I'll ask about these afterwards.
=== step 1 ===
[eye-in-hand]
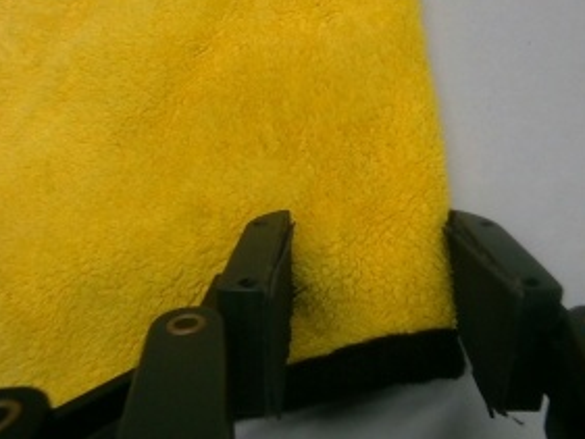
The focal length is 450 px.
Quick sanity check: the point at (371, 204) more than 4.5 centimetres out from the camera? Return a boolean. True
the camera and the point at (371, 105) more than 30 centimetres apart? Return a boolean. False
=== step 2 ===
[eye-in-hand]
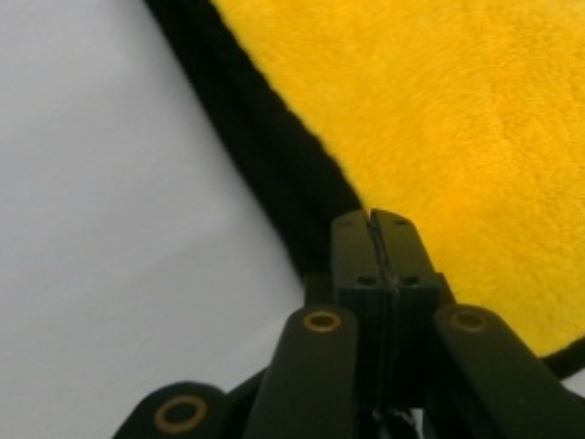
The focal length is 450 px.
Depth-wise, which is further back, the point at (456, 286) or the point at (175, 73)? The point at (175, 73) is the farther one.
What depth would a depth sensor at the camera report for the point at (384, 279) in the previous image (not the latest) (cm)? It's about 8.9 centimetres away.
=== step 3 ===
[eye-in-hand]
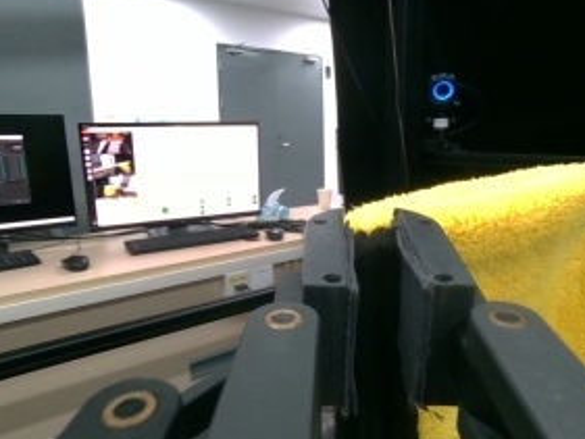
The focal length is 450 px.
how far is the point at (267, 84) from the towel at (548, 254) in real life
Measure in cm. Close to 517.8 centimetres.
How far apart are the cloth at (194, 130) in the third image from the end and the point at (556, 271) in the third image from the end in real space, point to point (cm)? That's roughly 10.3 centimetres.
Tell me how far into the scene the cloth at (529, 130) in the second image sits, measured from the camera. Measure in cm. Estimated at 16.2 centimetres.
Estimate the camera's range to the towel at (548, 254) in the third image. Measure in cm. Depth: 14.6 centimetres.
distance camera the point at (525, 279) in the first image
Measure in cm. Its depth is about 6.7 centimetres.
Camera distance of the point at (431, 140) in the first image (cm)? I'd say 12.0 centimetres.
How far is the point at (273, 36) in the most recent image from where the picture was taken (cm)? Its depth is about 500.7 centimetres.
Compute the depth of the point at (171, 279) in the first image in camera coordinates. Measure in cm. Around 9.6 centimetres.
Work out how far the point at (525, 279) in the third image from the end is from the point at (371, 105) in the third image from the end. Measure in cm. Around 7.2 centimetres, point to point.
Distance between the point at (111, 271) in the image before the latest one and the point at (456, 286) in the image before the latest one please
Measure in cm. Roughly 10.2 centimetres in a straight line.
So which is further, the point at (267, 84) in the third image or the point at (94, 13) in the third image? The farther one is the point at (267, 84) in the third image.
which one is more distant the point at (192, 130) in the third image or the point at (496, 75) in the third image My answer is the point at (192, 130) in the third image.
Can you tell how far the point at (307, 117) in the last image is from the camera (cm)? 544.0 centimetres or so.
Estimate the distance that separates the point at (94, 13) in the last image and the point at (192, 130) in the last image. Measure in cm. roughly 307.1 centimetres
